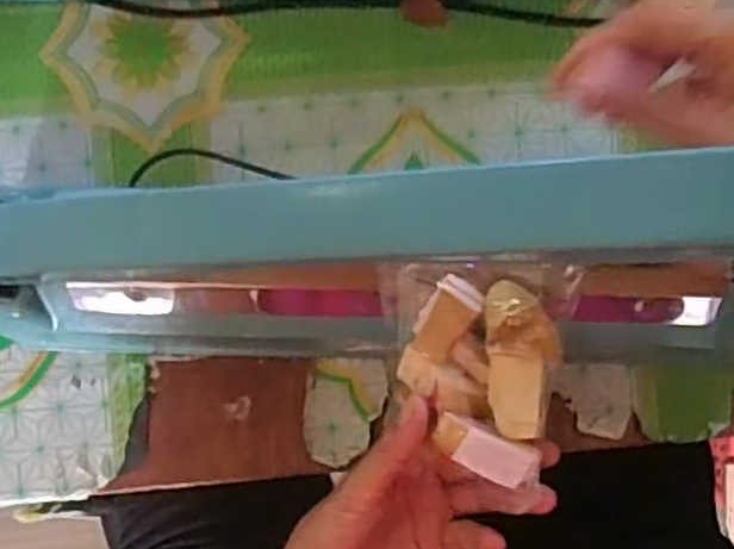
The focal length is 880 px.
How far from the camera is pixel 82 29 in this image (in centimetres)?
50.8

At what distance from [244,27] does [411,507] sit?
0.279 m

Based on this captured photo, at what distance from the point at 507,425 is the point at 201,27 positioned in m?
0.288

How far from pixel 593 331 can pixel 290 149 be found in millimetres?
194

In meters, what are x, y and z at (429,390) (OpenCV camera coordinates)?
(0.028, 0.052, 0.387)

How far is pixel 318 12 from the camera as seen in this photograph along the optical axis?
511mm

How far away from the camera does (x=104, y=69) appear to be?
50.3 cm

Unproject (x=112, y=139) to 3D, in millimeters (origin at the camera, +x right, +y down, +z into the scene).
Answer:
(-140, -72, 499)

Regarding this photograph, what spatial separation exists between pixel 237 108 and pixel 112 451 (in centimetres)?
20.2

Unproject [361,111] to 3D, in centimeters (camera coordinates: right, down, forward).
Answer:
(-0.3, -8.8, 50.0)

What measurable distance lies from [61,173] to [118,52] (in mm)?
73

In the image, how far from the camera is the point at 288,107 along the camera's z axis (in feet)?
1.645

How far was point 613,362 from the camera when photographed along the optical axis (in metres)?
0.472

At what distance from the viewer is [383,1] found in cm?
50.3

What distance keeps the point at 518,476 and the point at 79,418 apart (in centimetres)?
25.1

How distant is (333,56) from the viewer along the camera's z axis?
50.6 cm

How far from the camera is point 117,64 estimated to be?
504mm

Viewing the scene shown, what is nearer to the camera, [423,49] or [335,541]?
[335,541]

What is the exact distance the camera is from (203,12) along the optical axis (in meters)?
0.512
